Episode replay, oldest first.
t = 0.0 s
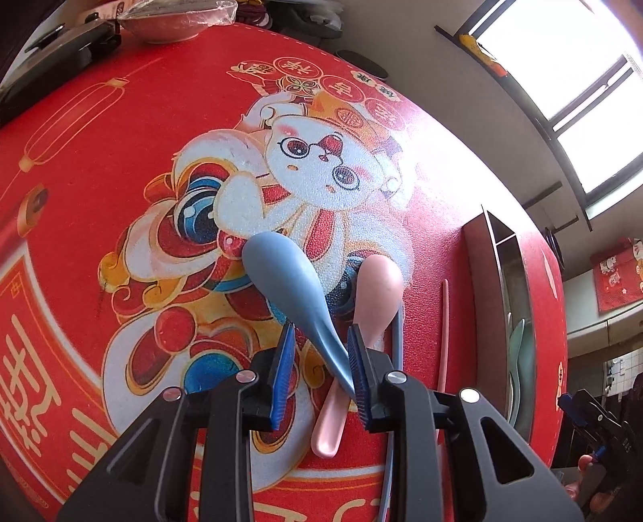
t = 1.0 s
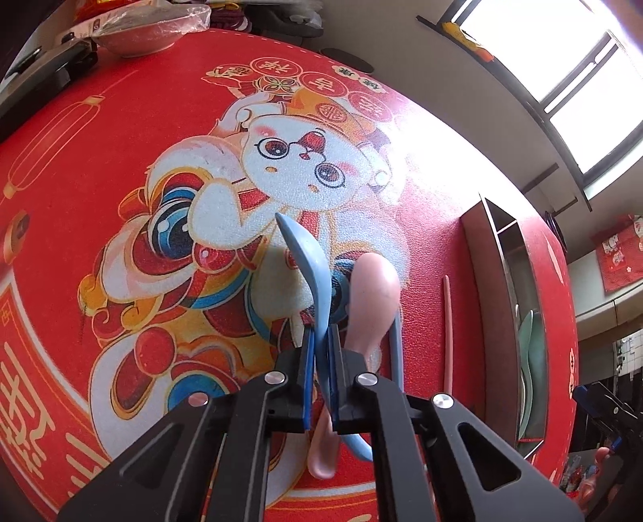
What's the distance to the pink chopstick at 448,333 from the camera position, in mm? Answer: 171 mm.
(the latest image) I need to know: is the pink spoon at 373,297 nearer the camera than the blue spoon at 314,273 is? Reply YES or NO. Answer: NO.
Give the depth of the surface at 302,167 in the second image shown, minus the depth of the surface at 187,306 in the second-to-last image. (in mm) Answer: 63 mm.
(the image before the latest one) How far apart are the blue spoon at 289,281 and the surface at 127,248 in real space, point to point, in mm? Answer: 105 mm.
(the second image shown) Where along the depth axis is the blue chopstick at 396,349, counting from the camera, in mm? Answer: 147 mm.
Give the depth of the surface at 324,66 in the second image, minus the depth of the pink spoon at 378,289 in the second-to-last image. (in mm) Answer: 144 mm.
